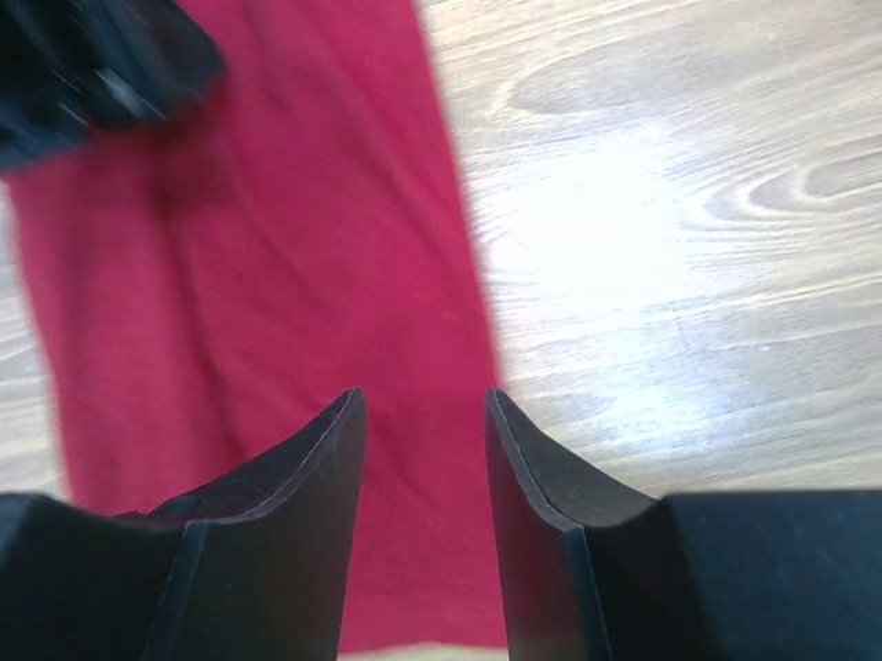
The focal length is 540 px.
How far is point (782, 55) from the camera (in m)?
0.236
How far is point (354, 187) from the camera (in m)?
0.250
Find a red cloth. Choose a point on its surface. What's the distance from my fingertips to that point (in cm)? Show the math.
Where the fingertips would meet: pixel (422, 405), depth ~ 14.9 cm
Red cloth: pixel (258, 255), depth ~ 25.5 cm
Ahead = object depth - fingertip depth = 25.5 - 14.9 = 10.6 cm
Right of the fingertips ~ -8.2 cm
Down from the fingertips ~ -5.6 cm
Distance = sqrt(ahead**2 + right**2 + down**2) = sqrt(10.6**2 + (-8.2)**2 + (-5.6)**2) = 14.5 cm
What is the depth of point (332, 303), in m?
0.252
